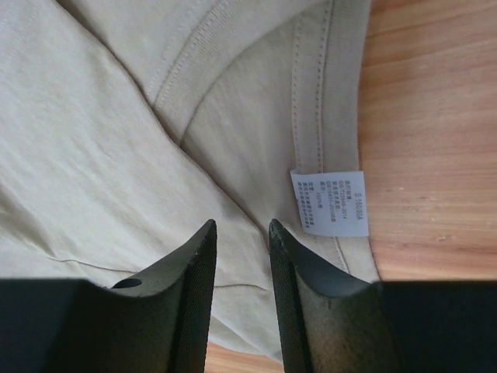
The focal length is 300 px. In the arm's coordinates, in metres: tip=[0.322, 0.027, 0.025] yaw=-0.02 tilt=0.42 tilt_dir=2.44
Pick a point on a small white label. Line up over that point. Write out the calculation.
Small white label: pixel (328, 201)
Where the gripper would land: (249, 213)
Error right in the image ≈ 0.039 m
Error up in the image ≈ 0.022 m
Image right, in the arm's axes = (cos(yaw), sin(yaw)) = (cos(-0.02), sin(-0.02)) = (1.000, -0.020)
Image up, in the arm's axes = (-sin(yaw), cos(yaw)) = (0.020, 1.000)
Move = error right × image right + error up × image up = 0.039 × (1.000, -0.020) + 0.022 × (0.020, 1.000) = (0.039, 0.021) m
New position = tip + move = (0.322, 0.027) + (0.039, 0.021) = (0.361, 0.048) m
Distance to move = √(0.039² + 0.021²) = 0.044 m
Lined up before the move (within 0.02 m)? 0.044 ≥ 0.02, so no
